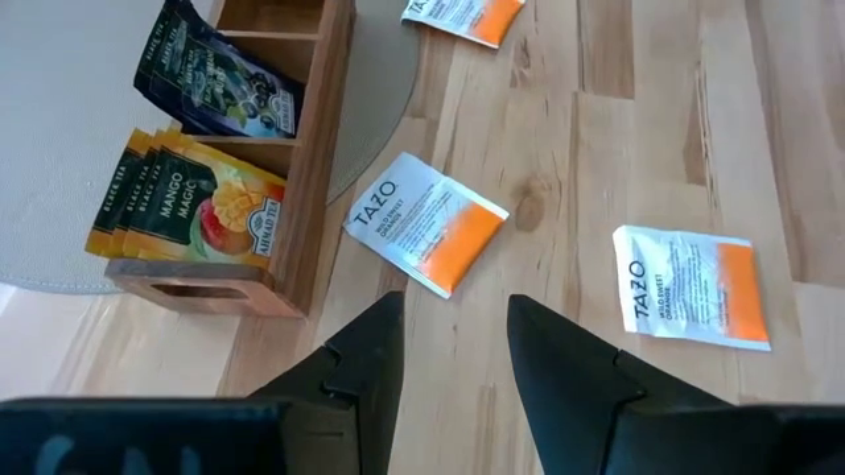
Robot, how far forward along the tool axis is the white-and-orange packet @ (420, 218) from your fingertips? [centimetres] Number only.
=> 15.4
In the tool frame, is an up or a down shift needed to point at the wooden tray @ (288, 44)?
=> up
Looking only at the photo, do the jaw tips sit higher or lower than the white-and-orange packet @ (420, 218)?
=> lower
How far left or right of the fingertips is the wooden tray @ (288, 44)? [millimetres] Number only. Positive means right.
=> -100
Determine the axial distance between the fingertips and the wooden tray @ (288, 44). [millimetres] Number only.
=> 204
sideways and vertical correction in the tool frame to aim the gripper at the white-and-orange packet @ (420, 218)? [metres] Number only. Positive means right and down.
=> -0.014, 0.021
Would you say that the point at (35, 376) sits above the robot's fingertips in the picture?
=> no
